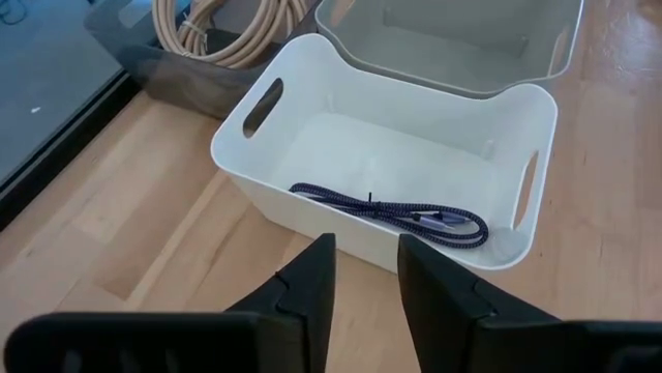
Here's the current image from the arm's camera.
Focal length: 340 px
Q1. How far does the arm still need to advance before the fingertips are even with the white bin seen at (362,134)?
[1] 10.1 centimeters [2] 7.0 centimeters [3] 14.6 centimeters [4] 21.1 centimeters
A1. [4] 21.1 centimeters

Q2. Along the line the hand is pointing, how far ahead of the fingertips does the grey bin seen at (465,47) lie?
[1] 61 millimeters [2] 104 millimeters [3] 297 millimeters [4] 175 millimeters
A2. [3] 297 millimeters

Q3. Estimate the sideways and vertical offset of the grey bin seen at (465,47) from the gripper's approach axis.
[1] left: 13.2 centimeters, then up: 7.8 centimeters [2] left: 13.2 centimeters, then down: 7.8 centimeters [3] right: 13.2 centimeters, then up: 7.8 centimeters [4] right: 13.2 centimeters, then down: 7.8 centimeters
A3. [3] right: 13.2 centimeters, then up: 7.8 centimeters

